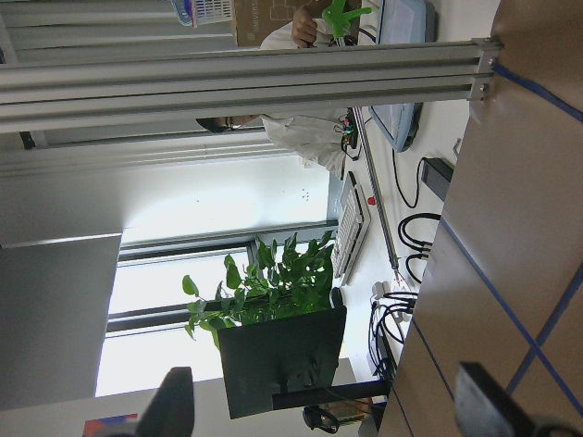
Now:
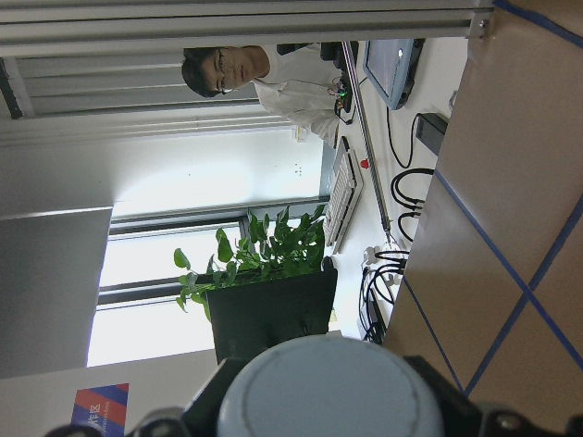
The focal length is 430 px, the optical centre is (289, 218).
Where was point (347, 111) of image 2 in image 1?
[353, 147]
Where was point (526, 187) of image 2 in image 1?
[530, 245]
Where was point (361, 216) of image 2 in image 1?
[369, 251]
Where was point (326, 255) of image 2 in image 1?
[334, 285]
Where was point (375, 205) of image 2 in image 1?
[382, 242]
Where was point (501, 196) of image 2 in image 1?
[506, 251]
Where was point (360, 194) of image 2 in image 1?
[367, 230]
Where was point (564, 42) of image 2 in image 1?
[562, 112]
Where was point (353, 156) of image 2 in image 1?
[360, 192]
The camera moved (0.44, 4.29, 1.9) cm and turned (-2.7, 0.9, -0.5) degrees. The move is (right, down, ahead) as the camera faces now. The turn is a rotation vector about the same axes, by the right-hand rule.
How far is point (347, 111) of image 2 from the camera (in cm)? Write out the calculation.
Match in image 1: (353, 147)
Lens distortion: small
With the camera's turn undone = (353, 147) rotated by (2.7, -0.9, 0.5) degrees = (347, 127)
Shift in y = 127 - 111 = 16 px
Pixels from centre = 127 - 218 = -91 px
Depth = (focal length * move down - pixels from centre * move ahead) / shift = (430 * 4.29 - (-91) * 1.9) / 16 = (1844.7 - (-172.9)) / 16 = 2017.6 / 16 = 126.1 cm
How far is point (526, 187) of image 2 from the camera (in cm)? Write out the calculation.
Match in image 1: (530, 245)
Lens distortion: small
With the camera's turn undone = (530, 245) rotated by (2.7, -0.9, 0.5) degrees = (521, 227)
Shift in y = 227 - 187 = 40 px
Pixels from centre = 227 - 218 = 9 px
Depth = (focal length * move down - pixels from centre * move ahead) / shift = (430 * 4.29 - 9 * 1.9) / 40 = (1844.7 - 17.1) / 40 = 1827.6 / 40 = 45.7 cm
